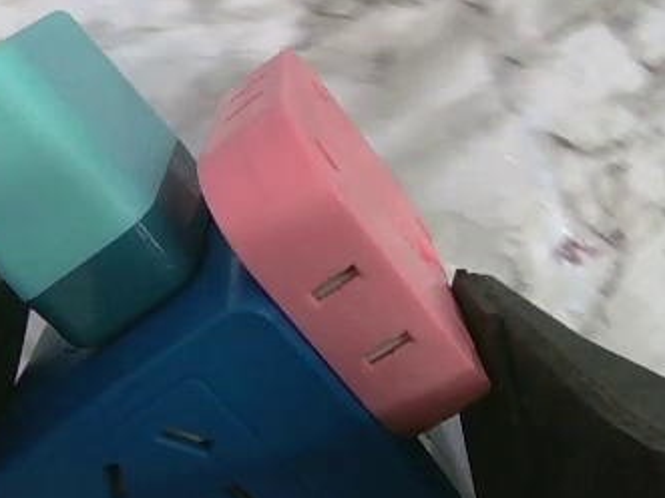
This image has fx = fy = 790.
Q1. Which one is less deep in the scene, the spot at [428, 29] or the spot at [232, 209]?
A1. Measured from the camera, the closer of the spot at [428, 29] and the spot at [232, 209] is the spot at [232, 209].

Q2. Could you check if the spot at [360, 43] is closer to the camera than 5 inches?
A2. no

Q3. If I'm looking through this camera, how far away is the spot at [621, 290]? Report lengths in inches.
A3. The depth at the spot at [621, 290] is 10.5 inches.

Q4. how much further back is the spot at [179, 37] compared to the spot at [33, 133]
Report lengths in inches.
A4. Along the optical axis, the spot at [179, 37] is offset behind the spot at [33, 133] by 4.6 inches.

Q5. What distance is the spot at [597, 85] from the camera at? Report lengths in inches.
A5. The distance between the camera and the spot at [597, 85] comes out to 10.0 inches.

